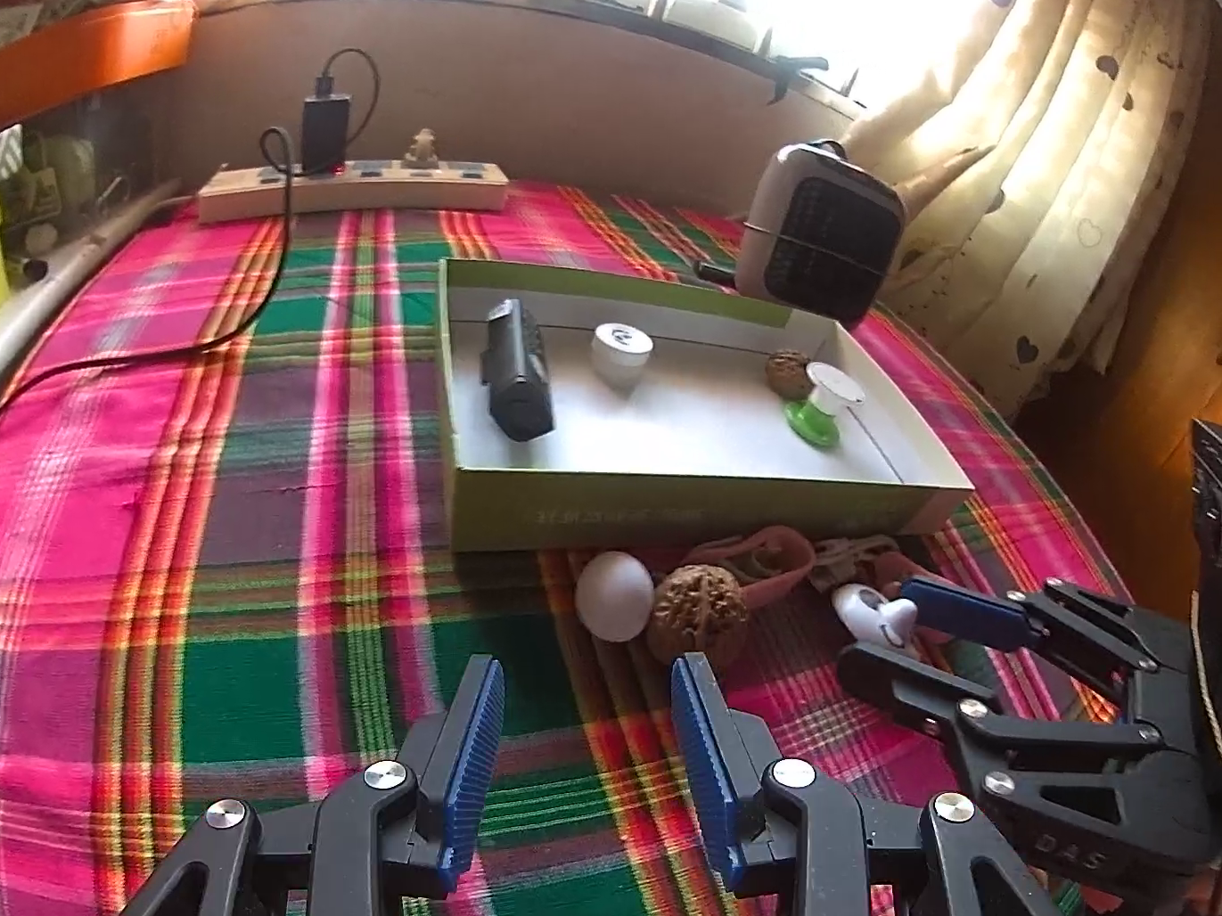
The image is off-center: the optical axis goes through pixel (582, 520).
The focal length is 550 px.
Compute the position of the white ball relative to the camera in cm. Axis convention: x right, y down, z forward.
(0.9, 1.8, 14.8)
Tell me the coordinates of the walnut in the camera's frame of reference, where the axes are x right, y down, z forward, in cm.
(3.1, 2.2, 14.5)
